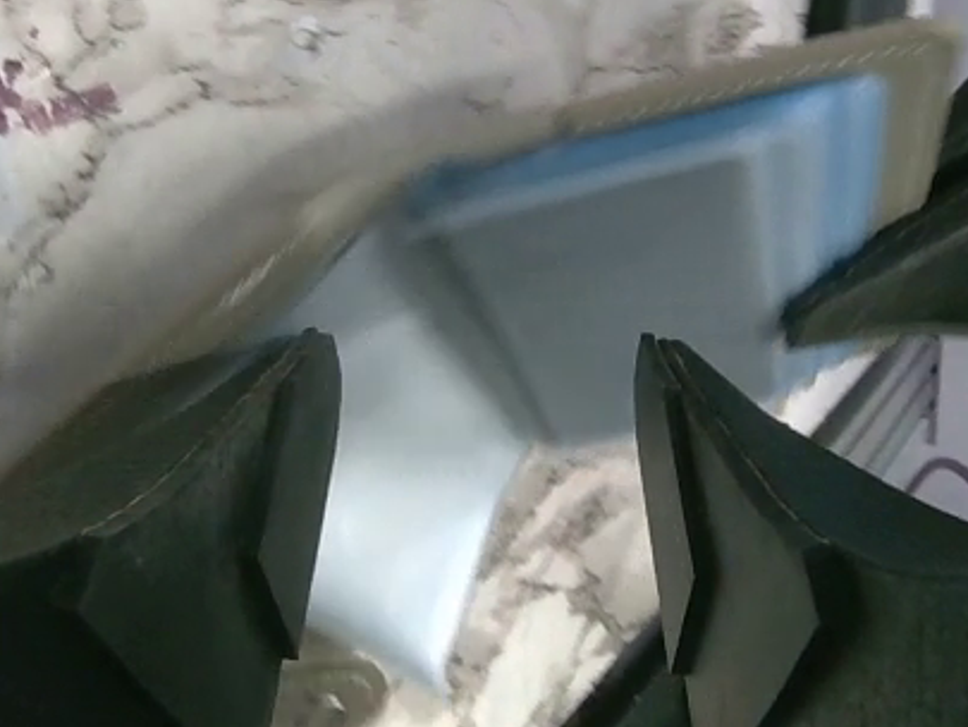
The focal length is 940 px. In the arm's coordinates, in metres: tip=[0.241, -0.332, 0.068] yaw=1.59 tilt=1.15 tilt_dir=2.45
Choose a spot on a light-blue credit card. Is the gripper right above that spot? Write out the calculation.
Light-blue credit card: at (651, 242)
Spot straight below the gripper: (388, 344)
Offset right in the image ≈ 0.018 m
Offset up in the image ≈ 0.018 m
Image right, in the arm's axes = (cos(yaw), sin(yaw)) = (cos(1.59), sin(1.59)) = (-0.019, 1.000)
Image up, in the arm's axes = (-sin(yaw), cos(yaw)) = (-1.000, -0.019)
Move = offset right × image right + offset up × image up = 0.018 × (-0.019, 1.000) + 0.018 × (-1.000, -0.019) = (-0.018, 0.018) m
Target = tip + move = (0.241, -0.332) + (-0.018, 0.018) = (0.223, -0.314) m
Length of the move = √((-0.018)² + 0.018²) = 0.025 m
Lined up (within 0.02 m)? 0.025 ≥ 0.02, so no
